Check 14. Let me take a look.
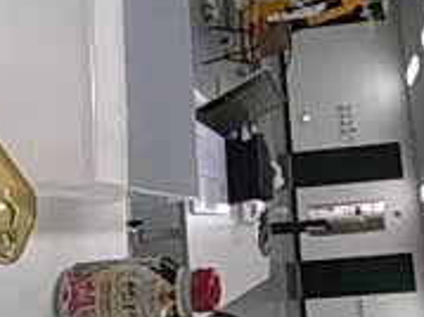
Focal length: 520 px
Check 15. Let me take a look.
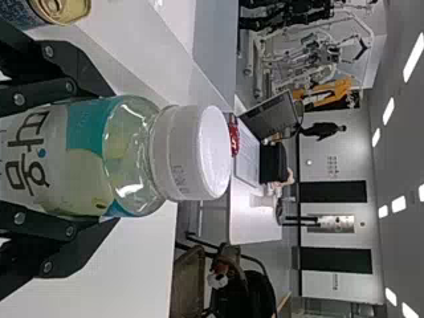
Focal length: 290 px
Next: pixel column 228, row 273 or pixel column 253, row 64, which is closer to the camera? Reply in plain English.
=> Of pixel column 253, row 64 and pixel column 228, row 273, the one nearer the lens is pixel column 228, row 273.
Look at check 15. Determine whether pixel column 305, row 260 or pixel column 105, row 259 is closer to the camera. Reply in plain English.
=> Looking at pixel column 305, row 260 and pixel column 105, row 259, what sits nearer the lens is pixel column 105, row 259.
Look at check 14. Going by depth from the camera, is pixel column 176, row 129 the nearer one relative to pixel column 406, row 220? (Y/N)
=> Y
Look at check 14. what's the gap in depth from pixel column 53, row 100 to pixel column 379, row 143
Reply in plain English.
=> Along the viewing axis, pixel column 379, row 143 lies beyond pixel column 53, row 100 by 22.0 ft.
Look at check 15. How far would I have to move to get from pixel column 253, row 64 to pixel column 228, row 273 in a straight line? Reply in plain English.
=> Going straight from pixel column 253, row 64 to pixel column 228, row 273 covers 11.0 ft.
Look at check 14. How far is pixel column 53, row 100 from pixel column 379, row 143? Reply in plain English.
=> As the crow flies, pixel column 53, row 100 to pixel column 379, row 143 is 23.5 ft.
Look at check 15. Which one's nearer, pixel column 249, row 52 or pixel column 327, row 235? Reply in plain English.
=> Between pixel column 327, row 235 and pixel column 249, row 52, the nearer to the camera turns out to be pixel column 249, row 52.
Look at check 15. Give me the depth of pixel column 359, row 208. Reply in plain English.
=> From the look of it, pixel column 359, row 208 is 24.0 ft from the camera.
